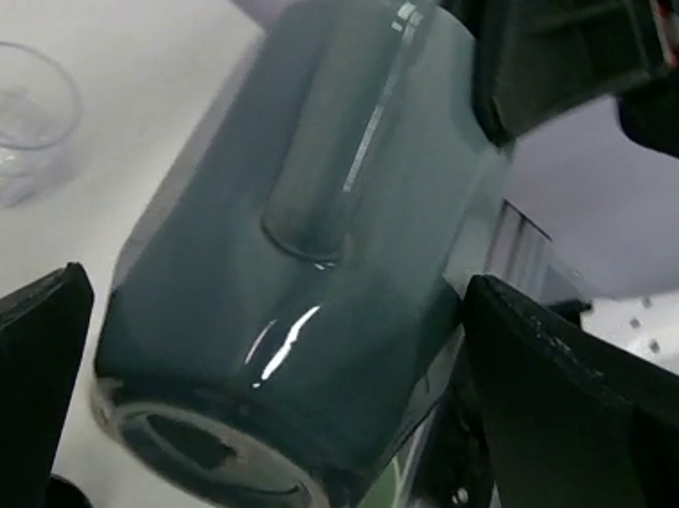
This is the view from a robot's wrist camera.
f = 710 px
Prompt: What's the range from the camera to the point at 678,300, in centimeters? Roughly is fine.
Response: It's roughly 50 centimeters from the lens.

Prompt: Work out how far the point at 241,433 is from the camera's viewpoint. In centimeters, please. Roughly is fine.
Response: 12 centimeters or so.

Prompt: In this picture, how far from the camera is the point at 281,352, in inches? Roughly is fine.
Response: The point at 281,352 sits about 5 inches away.

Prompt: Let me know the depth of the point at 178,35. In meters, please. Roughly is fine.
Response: Maybe 0.66 meters.

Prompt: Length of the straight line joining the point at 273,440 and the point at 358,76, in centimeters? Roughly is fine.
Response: Roughly 6 centimeters in a straight line.

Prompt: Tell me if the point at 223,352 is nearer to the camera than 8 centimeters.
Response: No.

